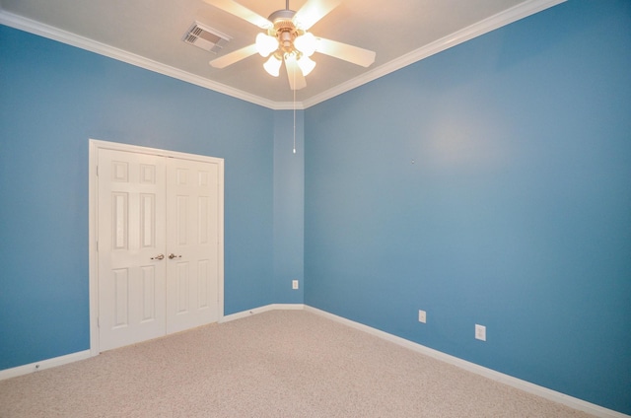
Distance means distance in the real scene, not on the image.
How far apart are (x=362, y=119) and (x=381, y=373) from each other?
2.78m

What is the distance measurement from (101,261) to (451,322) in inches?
138

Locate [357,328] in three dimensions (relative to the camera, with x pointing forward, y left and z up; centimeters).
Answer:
(346, -53, -150)

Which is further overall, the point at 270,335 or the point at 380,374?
the point at 270,335

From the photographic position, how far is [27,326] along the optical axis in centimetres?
243

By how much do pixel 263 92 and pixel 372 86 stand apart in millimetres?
1498

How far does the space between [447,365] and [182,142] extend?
3734 millimetres

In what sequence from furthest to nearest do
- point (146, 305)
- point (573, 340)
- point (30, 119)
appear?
point (146, 305), point (30, 119), point (573, 340)

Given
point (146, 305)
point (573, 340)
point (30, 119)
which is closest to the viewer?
point (573, 340)

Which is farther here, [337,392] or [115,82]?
[115,82]

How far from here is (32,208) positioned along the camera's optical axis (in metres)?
2.46

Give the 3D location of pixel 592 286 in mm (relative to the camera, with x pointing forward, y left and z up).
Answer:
(1975, -1977, -553)

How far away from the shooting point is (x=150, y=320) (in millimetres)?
3086

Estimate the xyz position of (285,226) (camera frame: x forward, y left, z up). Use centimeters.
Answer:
(423, 46, -26)

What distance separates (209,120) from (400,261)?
2.95 metres

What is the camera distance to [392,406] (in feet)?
6.67

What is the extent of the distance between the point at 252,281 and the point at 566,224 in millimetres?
3512

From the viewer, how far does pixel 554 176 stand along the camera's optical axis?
2117 mm

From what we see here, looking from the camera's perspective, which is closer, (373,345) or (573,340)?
(573,340)

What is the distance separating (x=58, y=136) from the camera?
8.48ft

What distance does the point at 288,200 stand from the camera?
4.25 m

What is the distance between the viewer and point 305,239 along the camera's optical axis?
4.22m

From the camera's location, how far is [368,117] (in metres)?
3.41
